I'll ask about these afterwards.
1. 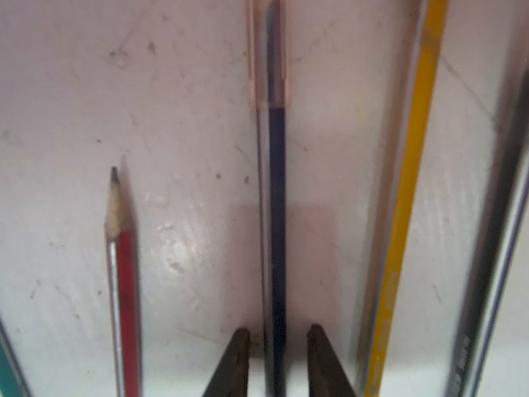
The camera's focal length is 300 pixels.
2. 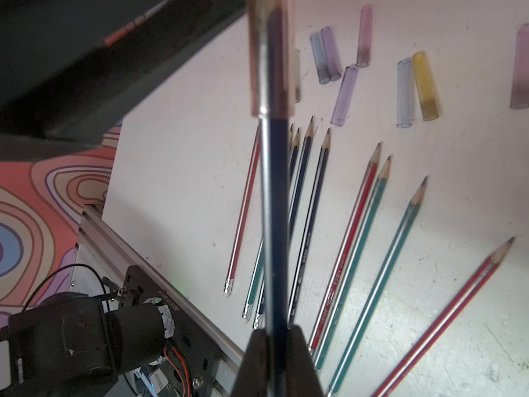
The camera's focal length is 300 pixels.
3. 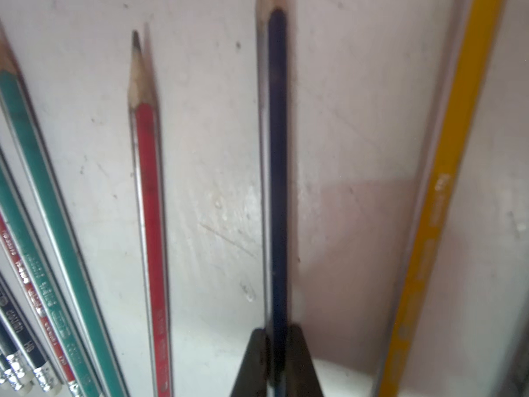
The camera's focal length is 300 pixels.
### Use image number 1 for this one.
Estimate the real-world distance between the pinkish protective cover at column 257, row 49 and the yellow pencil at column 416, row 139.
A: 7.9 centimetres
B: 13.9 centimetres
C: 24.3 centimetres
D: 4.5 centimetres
D

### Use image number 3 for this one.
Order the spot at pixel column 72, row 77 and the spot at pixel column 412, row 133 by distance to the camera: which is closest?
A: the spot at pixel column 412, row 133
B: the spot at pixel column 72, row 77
A

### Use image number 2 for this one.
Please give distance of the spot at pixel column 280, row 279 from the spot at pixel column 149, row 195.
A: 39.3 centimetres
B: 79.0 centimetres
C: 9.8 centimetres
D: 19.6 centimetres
A

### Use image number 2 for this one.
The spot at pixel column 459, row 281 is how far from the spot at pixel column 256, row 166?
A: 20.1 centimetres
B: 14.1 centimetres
A

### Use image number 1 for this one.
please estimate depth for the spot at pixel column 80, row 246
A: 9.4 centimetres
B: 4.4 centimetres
A

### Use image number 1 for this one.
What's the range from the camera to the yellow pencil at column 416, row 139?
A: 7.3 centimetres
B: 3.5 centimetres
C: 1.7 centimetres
A

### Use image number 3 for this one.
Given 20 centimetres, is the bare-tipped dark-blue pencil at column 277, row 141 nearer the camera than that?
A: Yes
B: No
A

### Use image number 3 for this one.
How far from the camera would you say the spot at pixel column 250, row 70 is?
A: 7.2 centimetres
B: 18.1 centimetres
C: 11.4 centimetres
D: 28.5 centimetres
A

